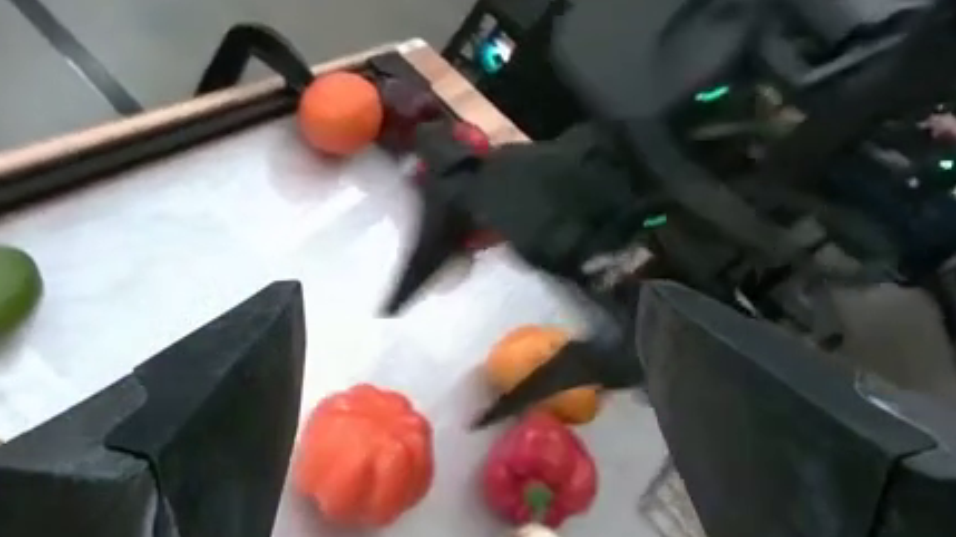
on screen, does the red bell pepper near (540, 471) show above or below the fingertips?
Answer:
Below.
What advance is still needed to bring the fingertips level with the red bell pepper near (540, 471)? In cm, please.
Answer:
Approximately 28.2 centimetres.
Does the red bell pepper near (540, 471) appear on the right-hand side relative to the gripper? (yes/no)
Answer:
yes
